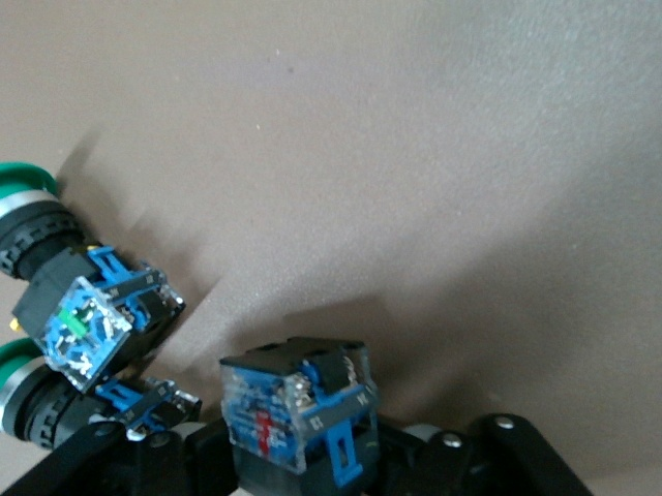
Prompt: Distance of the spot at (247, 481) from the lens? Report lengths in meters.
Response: Roughly 0.093 m from the viewpoint.

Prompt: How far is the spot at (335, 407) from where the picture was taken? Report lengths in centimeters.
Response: The camera is 9.8 cm from the spot at (335, 407).

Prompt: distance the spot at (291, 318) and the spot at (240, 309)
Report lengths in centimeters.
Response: About 1.9 cm.

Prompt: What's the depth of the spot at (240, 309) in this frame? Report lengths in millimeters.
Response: About 140 mm from the camera.

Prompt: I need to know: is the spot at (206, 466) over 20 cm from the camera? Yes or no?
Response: no

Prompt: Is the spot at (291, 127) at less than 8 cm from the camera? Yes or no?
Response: no

